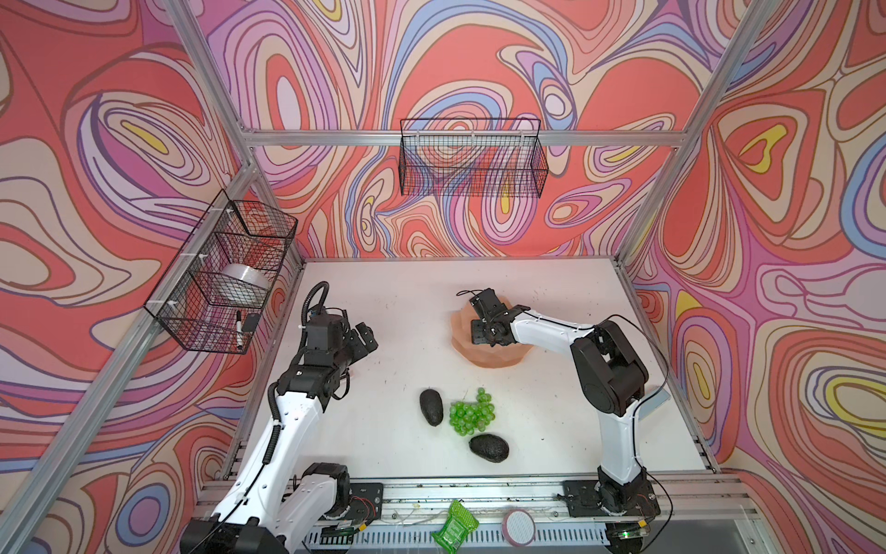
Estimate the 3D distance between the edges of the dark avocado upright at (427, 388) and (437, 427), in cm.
9.6
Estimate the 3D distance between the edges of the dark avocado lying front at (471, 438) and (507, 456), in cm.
8.9
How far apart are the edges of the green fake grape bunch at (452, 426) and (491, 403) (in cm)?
11.4
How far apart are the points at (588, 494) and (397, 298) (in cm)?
74.7
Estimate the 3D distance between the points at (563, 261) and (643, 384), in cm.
76.1
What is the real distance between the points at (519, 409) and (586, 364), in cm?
39.9
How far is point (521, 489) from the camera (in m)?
0.778
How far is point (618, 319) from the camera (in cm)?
57.0
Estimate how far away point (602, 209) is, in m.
1.141
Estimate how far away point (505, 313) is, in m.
0.759
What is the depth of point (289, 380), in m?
0.545
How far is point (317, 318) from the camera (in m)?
0.623
